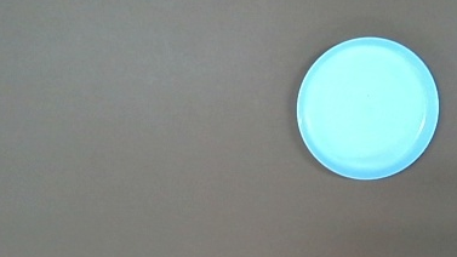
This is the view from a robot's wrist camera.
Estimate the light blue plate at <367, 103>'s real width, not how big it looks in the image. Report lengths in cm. About 18.4 cm.
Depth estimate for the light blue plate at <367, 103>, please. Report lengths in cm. About 62.4 cm.
